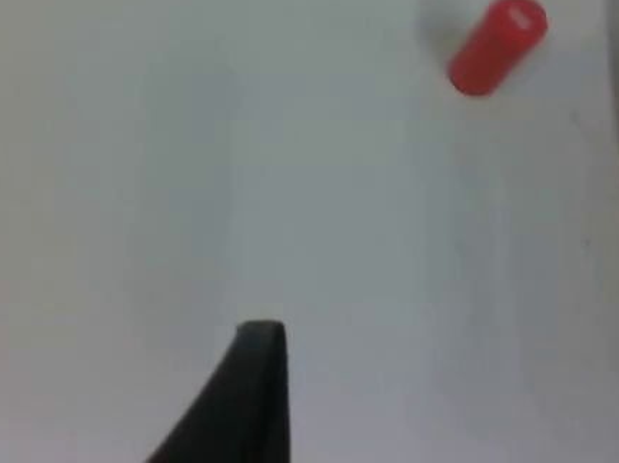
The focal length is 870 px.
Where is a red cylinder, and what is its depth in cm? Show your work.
Pixel: (511, 30)
Endpoints: (476, 26), (516, 63)
Apparent span = √((516 − 476)² + (63 − 26)²) = 54 px
Actual span ≈ 2.7 cm
Depth = focal length × actual span ÷ apparent span = 870 × 2.7 ÷ 54 = 43.5 cm
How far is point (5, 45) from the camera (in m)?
0.43
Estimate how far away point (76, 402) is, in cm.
36.4
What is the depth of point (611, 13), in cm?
51.2
